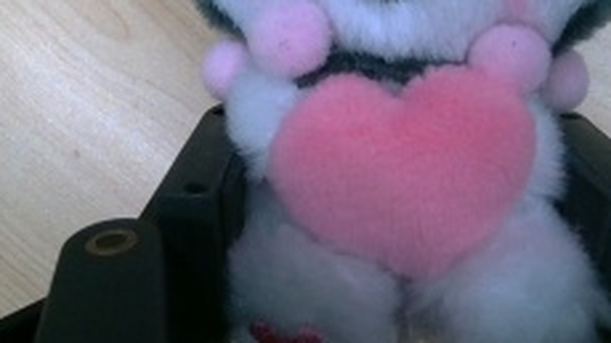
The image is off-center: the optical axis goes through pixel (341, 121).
Input: Give the 3D coordinates of the pink heart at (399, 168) relative to the camera origin, in millimetres, with the axis convention x right, y down, z forward.
Output: (6, 5, 57)
